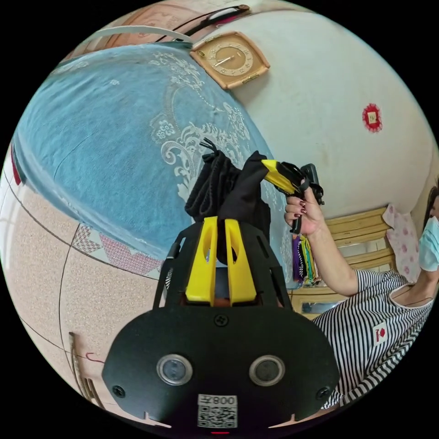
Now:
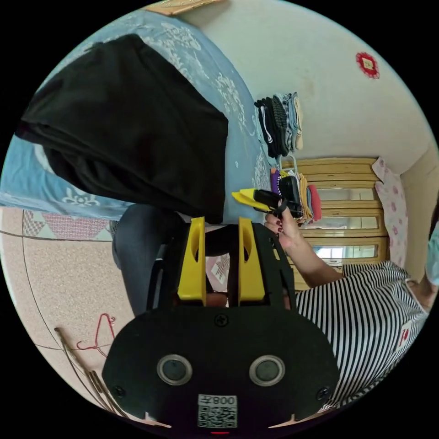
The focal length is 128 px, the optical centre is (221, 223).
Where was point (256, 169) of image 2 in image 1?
[282, 239]
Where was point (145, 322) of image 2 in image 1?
on the gripper
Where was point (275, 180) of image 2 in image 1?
[296, 244]
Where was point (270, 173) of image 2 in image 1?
[292, 238]
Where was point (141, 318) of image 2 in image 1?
on the gripper
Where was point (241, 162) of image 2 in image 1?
[273, 238]
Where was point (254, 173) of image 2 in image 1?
[281, 243]
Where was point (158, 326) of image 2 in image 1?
on the gripper
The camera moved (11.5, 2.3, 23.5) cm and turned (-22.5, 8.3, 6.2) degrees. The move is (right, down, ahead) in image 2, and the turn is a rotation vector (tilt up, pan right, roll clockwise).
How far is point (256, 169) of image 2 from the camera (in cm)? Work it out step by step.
In image 1: (282, 239)
Lens distortion: too large to triangulate
Depth ≈ 67.9 cm
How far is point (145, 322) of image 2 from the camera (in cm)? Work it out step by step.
In image 1: it moves with the camera, so can't triangulate
Depth ≈ 4.3 cm
